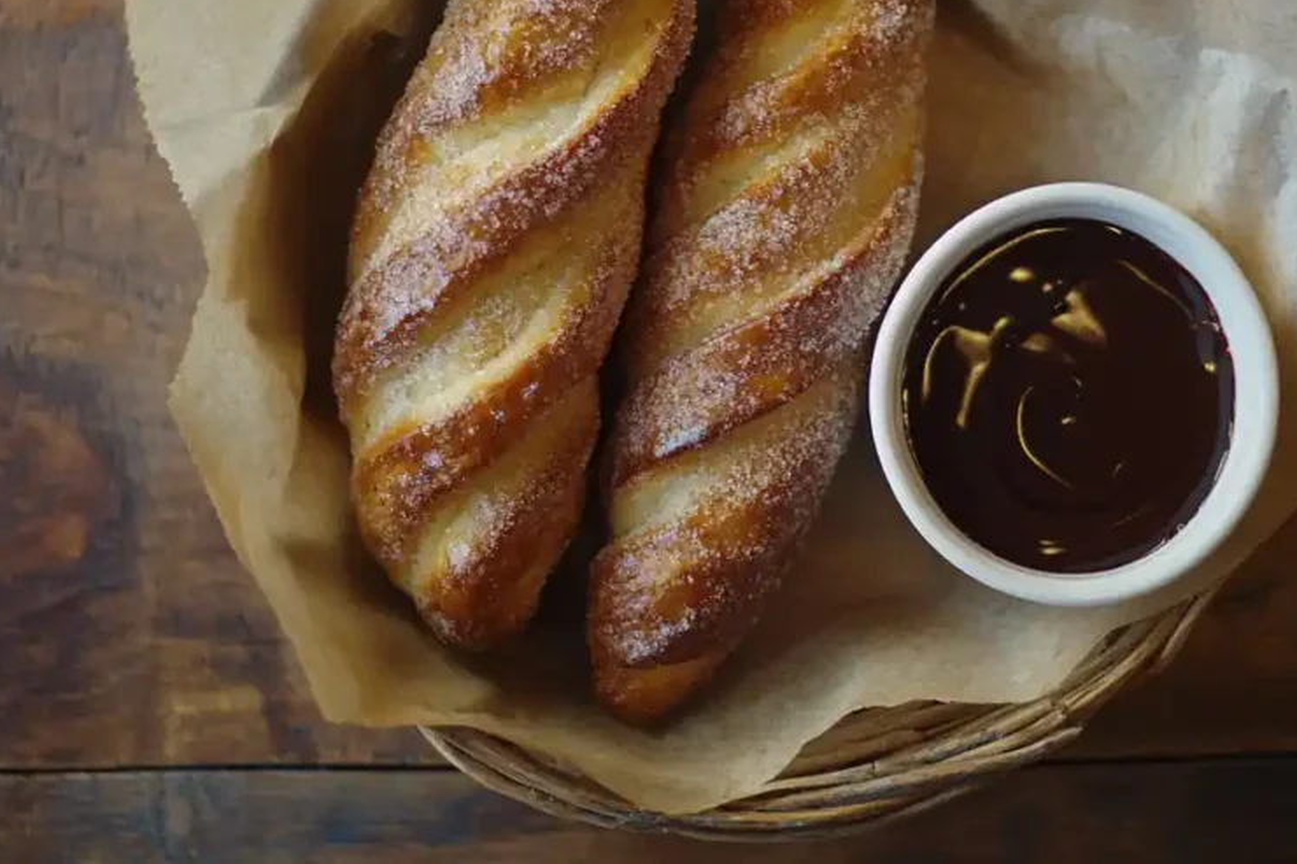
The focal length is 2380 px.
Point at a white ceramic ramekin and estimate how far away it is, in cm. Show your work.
Position in the image: (1245, 398)
Edge pixels: (1077, 603), (1098, 183)
Span in pixels = sqrt((1098 - 1077)**2 + (603 - 183)**2) = 421 px
Real span ~ 7.9 cm
Depth = focal length * real span / span in pixels = 2380 * 7.9 / 421 = 44.7 cm
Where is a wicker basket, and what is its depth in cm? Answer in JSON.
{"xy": [873, 736], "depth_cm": 45.9}
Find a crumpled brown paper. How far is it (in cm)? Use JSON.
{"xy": [1013, 100], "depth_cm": 49.4}
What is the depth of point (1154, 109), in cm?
48.1
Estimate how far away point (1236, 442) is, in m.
0.448
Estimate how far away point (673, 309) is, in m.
0.463
